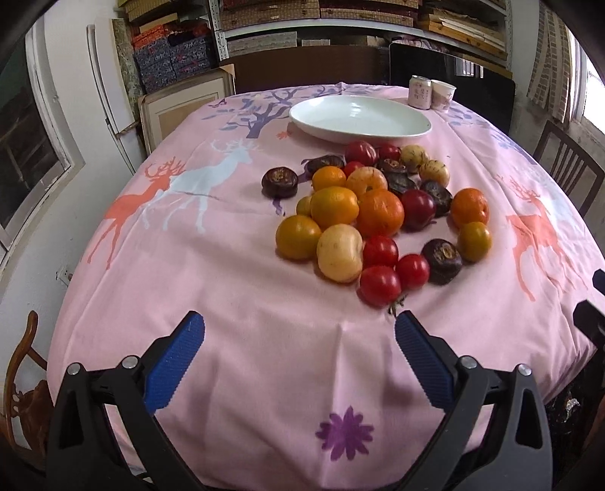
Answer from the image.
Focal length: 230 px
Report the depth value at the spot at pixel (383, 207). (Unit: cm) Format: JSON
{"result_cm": 18.5}
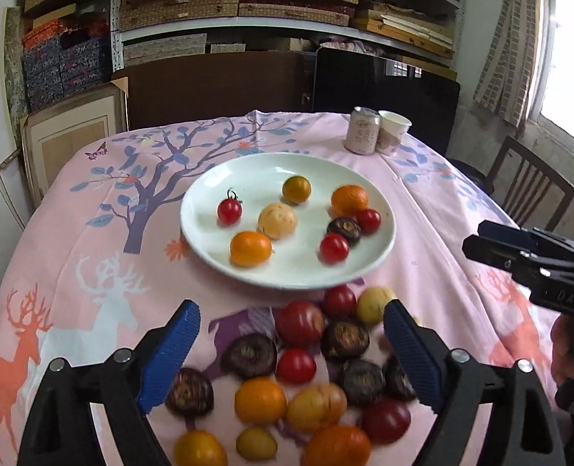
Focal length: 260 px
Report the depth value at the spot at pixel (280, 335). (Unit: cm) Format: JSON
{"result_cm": 19.5}
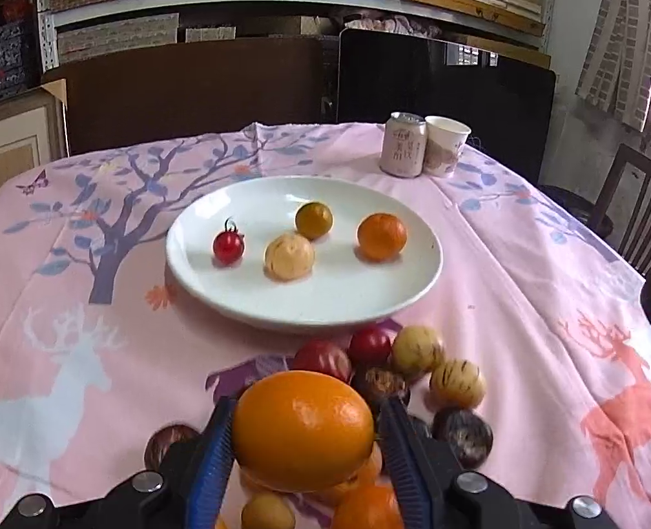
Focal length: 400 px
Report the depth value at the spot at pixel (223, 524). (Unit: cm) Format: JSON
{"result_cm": 16.5}
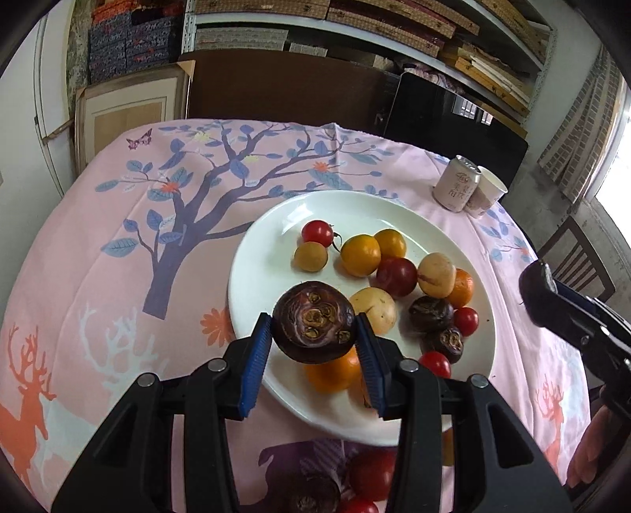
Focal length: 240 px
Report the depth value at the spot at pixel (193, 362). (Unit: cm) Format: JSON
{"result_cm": 15.5}
